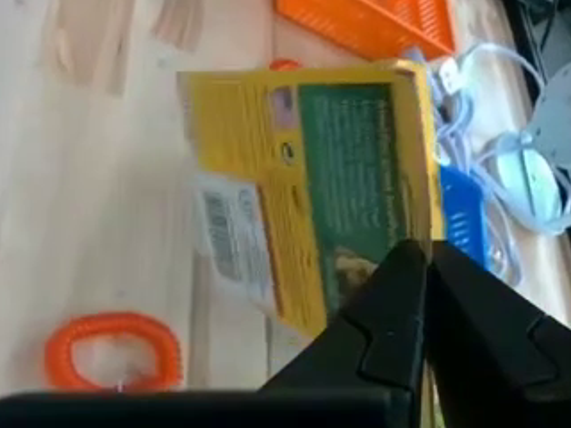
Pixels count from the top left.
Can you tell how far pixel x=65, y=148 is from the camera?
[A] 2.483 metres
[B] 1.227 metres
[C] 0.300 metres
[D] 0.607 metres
C
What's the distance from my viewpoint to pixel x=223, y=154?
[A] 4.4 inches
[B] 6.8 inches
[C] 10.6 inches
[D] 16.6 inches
B
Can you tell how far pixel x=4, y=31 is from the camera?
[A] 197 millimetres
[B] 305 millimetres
B
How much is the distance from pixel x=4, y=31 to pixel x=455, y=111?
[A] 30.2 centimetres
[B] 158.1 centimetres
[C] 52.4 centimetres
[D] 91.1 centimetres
A
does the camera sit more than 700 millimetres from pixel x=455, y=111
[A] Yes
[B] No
B
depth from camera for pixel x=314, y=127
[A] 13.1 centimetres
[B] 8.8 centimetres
A
